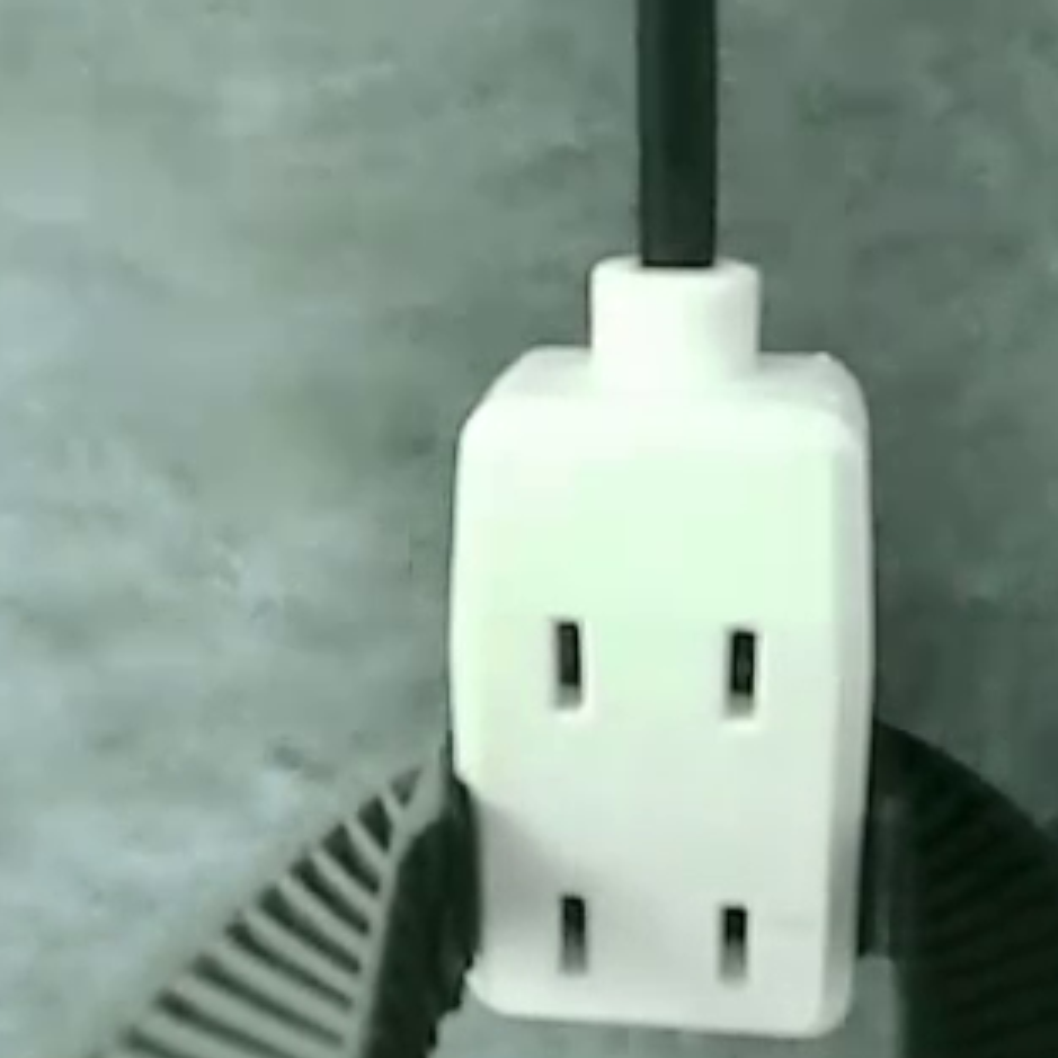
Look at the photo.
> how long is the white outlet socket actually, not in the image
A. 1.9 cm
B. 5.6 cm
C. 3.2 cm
B.
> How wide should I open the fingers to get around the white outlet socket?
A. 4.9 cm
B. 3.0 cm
B.
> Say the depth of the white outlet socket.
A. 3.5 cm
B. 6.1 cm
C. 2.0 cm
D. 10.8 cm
D.
